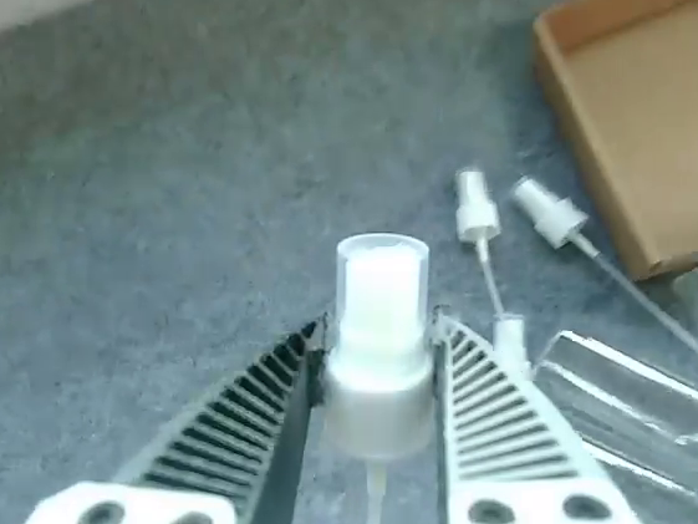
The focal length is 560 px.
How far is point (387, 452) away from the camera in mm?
128

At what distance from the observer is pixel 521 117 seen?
0.334 m

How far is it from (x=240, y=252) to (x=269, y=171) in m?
0.056

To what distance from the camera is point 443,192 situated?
335 millimetres

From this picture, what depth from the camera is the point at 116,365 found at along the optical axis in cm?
35.5

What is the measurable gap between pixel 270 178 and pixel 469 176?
5.01 inches

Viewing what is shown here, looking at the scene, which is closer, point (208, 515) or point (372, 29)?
point (208, 515)

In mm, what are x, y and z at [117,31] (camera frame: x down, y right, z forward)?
(-172, -173, 419)

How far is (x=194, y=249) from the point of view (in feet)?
1.192

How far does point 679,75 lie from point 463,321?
7.40 inches

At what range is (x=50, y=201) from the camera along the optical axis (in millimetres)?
397

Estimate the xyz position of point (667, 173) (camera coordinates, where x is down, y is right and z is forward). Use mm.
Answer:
(-49, 175, 308)

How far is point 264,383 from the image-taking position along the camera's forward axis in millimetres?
111

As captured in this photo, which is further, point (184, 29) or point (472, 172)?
point (184, 29)

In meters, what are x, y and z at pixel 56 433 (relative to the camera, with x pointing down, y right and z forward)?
(0.106, -0.180, 0.351)

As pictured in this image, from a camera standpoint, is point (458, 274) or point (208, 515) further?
point (458, 274)

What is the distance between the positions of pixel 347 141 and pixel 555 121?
0.125m

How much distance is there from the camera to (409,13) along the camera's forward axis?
0.366 meters

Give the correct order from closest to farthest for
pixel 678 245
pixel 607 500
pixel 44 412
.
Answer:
pixel 607 500
pixel 678 245
pixel 44 412

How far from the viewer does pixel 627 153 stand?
0.315 meters

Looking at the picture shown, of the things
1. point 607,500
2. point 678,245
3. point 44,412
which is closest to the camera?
point 607,500

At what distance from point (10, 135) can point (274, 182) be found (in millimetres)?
216

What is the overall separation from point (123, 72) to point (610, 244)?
13.69 inches
